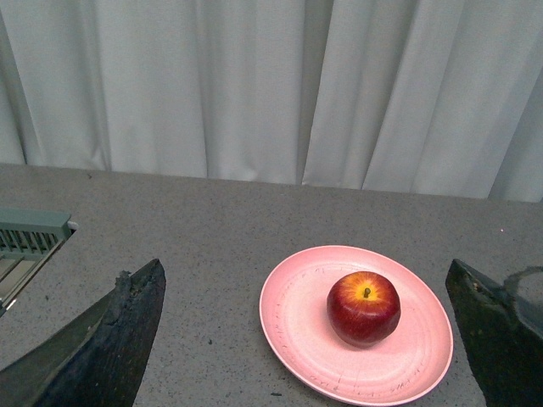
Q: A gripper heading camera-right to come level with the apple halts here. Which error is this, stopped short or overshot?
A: stopped short
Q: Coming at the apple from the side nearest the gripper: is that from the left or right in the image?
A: left
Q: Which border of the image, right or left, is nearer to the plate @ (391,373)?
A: right
